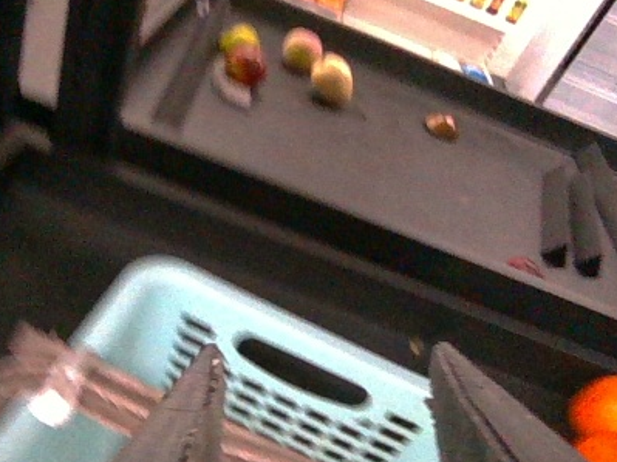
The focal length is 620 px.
From this vantage point, how far off is the point at (300, 407)? (in inches) Answer: 18.4 inches.
Please tell me the depth of the point at (127, 155) as seen from the camera. (in inches) Answer: Estimated at 30.0 inches.
Could you tell me how far apart the point at (300, 407) and the point at (206, 326) really are? (in inches) Answer: About 3.8 inches apart.
Could you tell me how far apart the point at (500, 373) and the point at (127, 155) really are? (in inches) Answer: The distance is about 22.0 inches.
